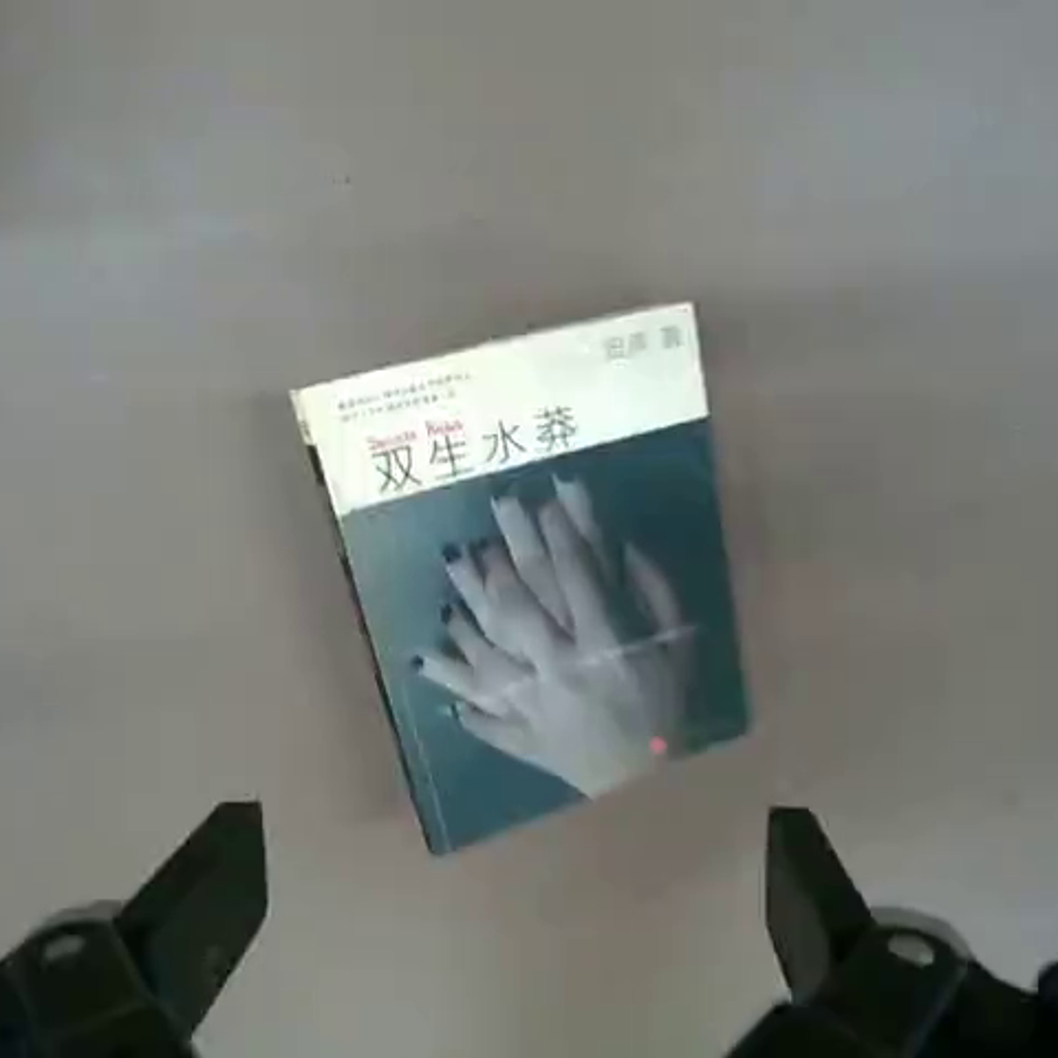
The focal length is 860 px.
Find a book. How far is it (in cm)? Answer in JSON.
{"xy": [521, 483], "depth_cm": 35.6}
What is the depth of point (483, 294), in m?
0.360
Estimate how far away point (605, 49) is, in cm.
33.8
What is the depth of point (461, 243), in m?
0.352
